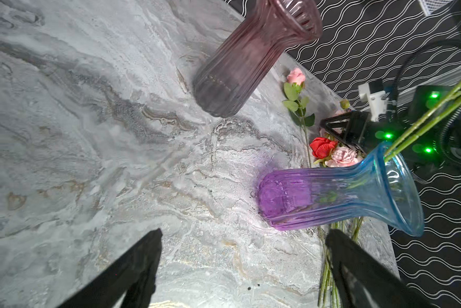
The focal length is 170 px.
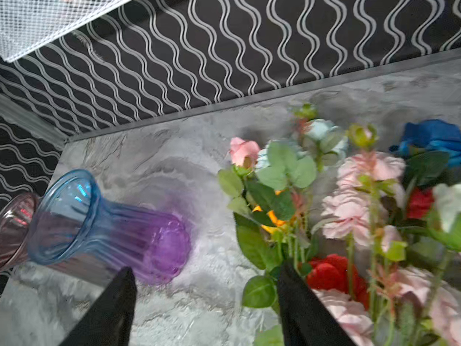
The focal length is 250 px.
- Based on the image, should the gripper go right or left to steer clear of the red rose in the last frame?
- left
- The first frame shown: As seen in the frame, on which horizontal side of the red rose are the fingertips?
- left
